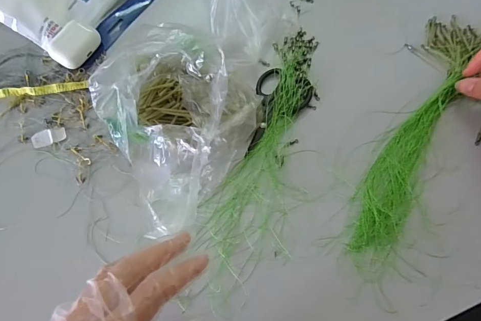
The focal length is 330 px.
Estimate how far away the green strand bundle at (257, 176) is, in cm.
35.0
